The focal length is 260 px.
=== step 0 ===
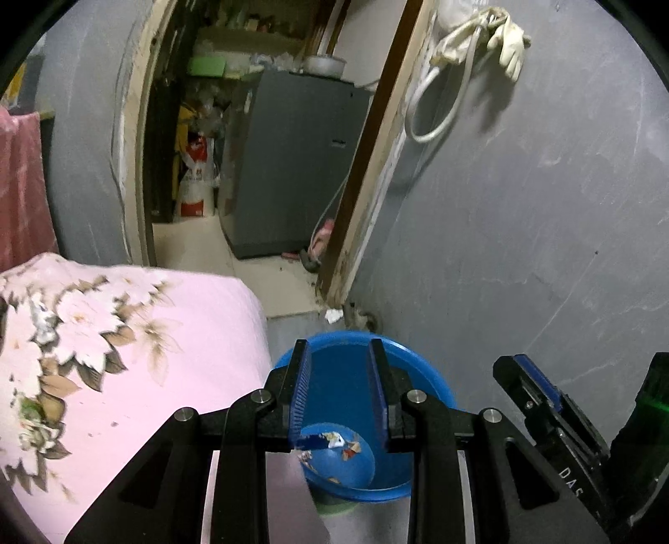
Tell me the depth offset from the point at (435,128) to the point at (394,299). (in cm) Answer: ~32.8 cm.
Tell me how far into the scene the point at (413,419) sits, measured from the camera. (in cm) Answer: ~7.0 cm.
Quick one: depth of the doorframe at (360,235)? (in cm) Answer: ~87.8 cm.
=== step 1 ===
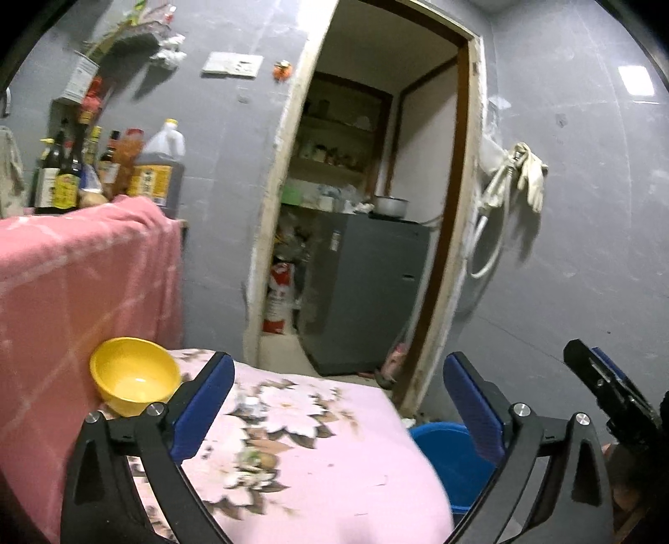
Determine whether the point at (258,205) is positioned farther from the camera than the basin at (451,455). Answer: Yes.
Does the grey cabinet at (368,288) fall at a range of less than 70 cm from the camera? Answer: No.
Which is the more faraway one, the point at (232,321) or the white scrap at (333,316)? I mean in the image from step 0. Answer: The white scrap at (333,316).
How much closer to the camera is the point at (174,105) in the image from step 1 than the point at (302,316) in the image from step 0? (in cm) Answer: 48.3 cm.
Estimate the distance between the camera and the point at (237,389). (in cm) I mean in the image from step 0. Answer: ~18.7 cm.
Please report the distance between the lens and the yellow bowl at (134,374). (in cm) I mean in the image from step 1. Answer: ~29.0 cm.
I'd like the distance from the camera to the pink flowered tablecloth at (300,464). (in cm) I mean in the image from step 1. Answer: ~26.1 cm.
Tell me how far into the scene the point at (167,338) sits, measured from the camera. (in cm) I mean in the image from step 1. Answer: ~51.2 cm.
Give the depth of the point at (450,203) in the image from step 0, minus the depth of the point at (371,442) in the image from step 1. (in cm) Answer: 36.3 cm.
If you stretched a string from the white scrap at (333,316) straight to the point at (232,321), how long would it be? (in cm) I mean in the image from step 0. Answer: ~77.6 cm.
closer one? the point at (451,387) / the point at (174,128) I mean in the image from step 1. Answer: The point at (451,387).
